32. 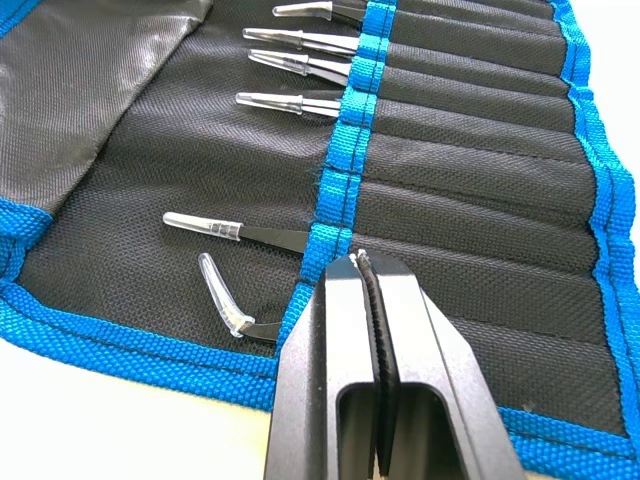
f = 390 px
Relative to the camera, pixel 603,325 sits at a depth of 108mm.
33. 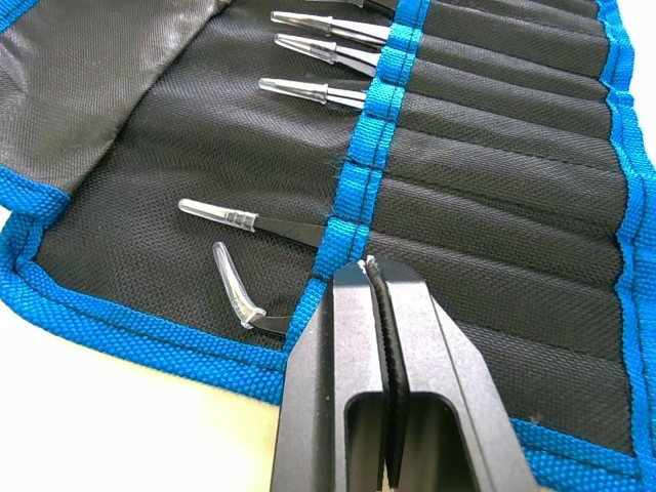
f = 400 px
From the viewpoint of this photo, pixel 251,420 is 99mm away.
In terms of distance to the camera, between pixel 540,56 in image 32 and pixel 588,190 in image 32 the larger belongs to pixel 540,56 in image 32.
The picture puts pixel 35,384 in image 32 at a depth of 96mm.
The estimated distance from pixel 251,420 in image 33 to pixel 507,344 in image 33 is 68mm.
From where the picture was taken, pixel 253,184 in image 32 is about 128mm away.
